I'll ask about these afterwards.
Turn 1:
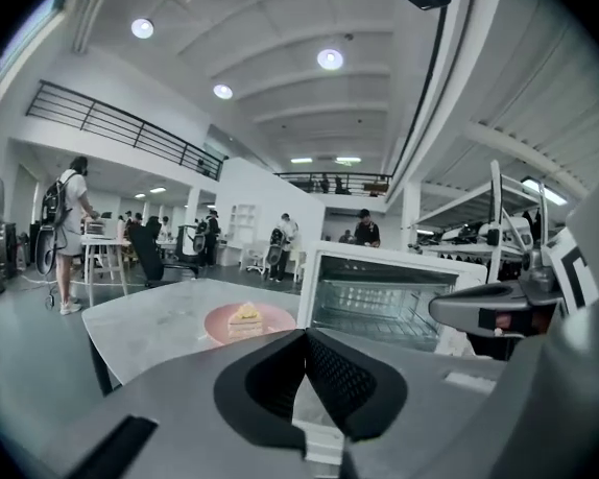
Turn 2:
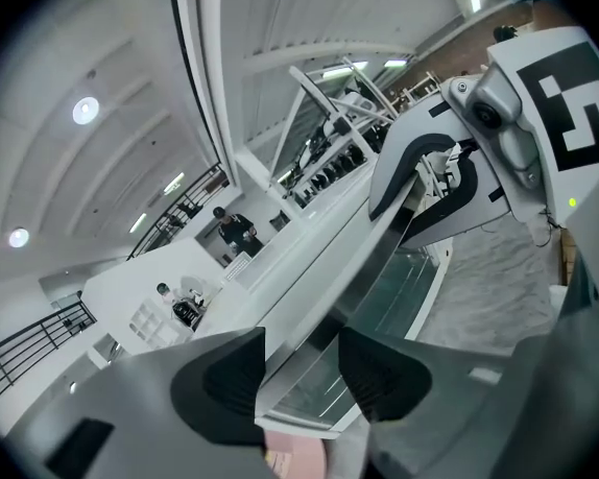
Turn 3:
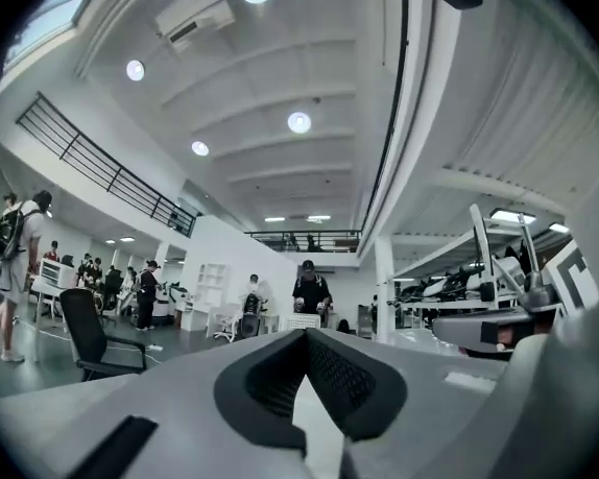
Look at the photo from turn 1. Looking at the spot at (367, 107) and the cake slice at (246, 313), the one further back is the spot at (367, 107).
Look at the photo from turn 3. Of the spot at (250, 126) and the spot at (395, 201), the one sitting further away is the spot at (250, 126).
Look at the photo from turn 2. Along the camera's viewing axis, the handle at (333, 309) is 0.3 ft out.
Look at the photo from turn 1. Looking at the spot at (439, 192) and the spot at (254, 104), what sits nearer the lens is the spot at (439, 192).
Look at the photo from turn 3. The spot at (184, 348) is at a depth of 7.4 ft.
